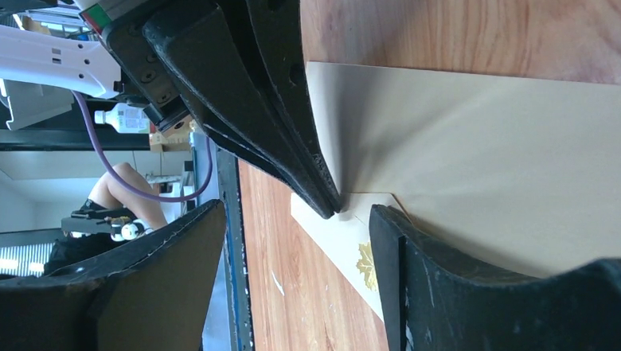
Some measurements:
**Question:** The surface at <564, 183> — depth?
**Answer:** The camera depth at the surface at <564, 183> is 8.4 centimetres.

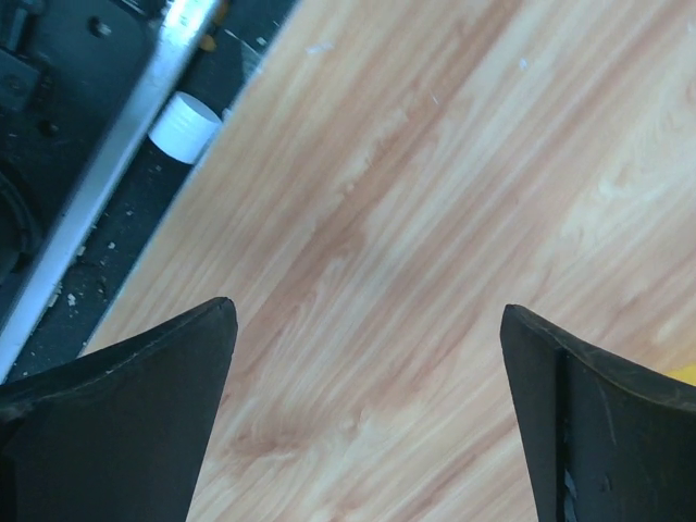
**Question:** The surface at <666, 405> — depth?
**Answer:** The camera depth at the surface at <666, 405> is 6.4 centimetres.

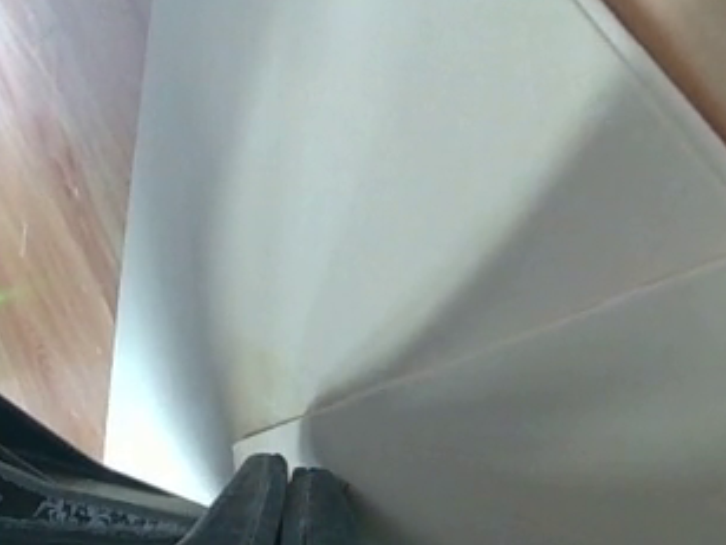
**Question:** The surface at <375, 107> — depth?
**Answer:** The camera depth at the surface at <375, 107> is 10.9 centimetres.

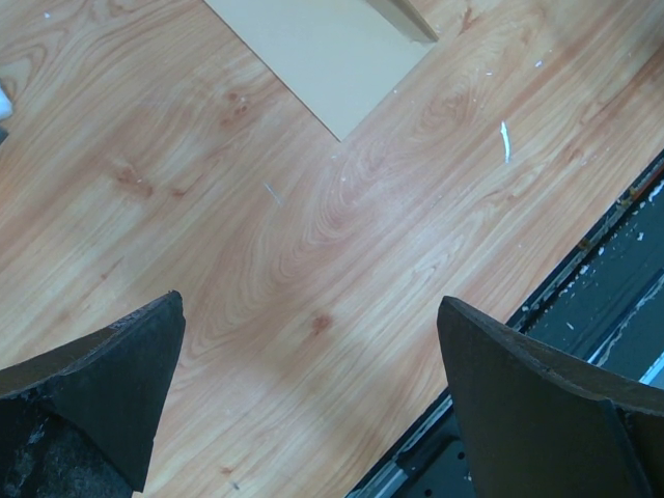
**Question:** The surface at <257, 158> — depth?
**Answer:** The camera depth at the surface at <257, 158> is 32.3 centimetres.

